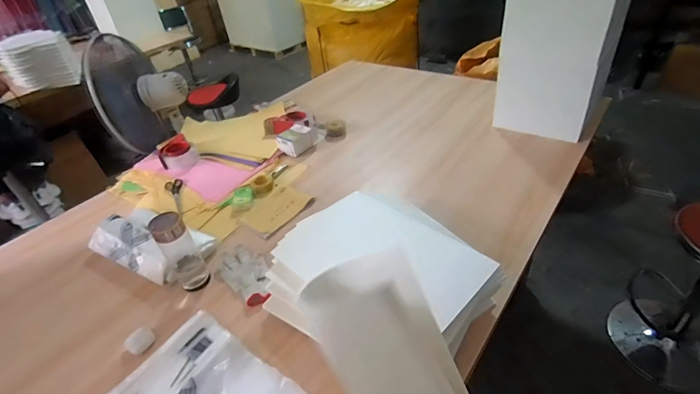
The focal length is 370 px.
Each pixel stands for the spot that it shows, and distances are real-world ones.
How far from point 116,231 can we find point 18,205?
1.627 meters

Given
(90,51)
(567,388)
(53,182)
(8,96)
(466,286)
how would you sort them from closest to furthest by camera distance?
1. (466,286)
2. (90,51)
3. (567,388)
4. (8,96)
5. (53,182)

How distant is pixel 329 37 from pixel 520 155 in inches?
63.77

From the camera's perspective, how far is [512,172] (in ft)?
3.695

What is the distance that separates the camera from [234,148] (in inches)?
50.38

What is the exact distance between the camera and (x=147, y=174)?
3.877 feet

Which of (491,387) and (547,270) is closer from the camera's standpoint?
(491,387)

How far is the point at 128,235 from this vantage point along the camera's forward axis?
2.983 feet

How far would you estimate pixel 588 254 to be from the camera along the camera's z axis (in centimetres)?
186.5

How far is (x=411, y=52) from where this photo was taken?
2429 millimetres

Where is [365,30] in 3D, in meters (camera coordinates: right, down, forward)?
(0.097, -1.019, 2.257)

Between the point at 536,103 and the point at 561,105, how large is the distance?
0.233 ft

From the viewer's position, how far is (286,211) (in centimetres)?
101.8

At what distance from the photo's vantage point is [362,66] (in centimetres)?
179.1

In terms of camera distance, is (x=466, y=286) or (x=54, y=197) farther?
(x=54, y=197)

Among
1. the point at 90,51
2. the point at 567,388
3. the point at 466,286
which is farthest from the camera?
the point at 567,388

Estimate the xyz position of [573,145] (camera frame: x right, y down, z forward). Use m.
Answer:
(0.654, -0.151, 1.076)

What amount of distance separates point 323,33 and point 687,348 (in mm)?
2334

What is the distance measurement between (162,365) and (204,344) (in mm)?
78

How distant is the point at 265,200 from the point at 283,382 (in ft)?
1.918

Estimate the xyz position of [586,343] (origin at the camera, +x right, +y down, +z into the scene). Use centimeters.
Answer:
(92.5, 57.3, 143.5)

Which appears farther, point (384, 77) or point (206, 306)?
point (384, 77)

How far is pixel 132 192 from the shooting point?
1183mm
